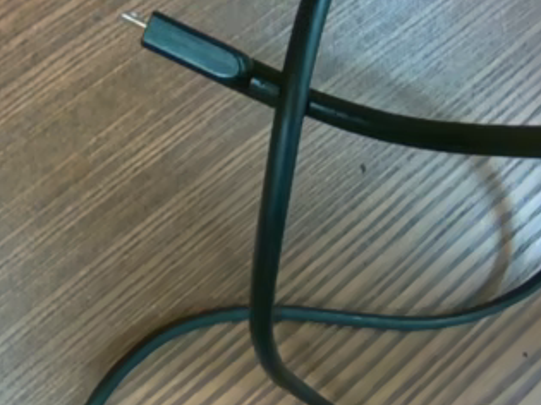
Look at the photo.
depth at the surface at (x=419, y=184) ... 237 millimetres
the surface at (x=263, y=155) or the surface at (x=485, y=256) in front ... the surface at (x=263, y=155)
sensor-to-surface at (x=174, y=88) distance ... 200 millimetres
the surface at (x=426, y=9) ↔ the surface at (x=263, y=155) distance ... 93 millimetres
true distance the surface at (x=375, y=35) to the surface at (x=485, y=256) ... 104 millimetres
the surface at (x=495, y=213) distance from viewpoint ... 251 millimetres
estimated 3D distance, the surface at (x=495, y=213) to the surface at (x=174, y=88) ... 147 millimetres
camera range to the surface at (x=426, y=9) ... 239 millimetres
